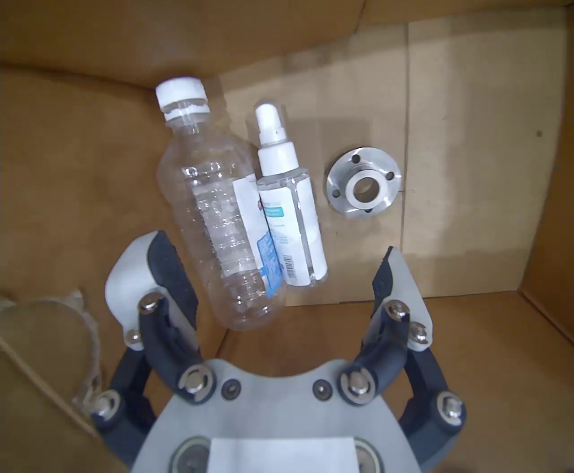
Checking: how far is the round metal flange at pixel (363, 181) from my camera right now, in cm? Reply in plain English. Depth: 18.4 centimeters.
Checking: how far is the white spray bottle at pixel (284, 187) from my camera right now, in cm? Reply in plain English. Depth: 15.7 centimeters.
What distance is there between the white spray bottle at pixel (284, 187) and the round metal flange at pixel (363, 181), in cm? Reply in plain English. Around 7.5 centimeters, point to point.
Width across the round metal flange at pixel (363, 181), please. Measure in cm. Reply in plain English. 6.0 centimeters, roughly.
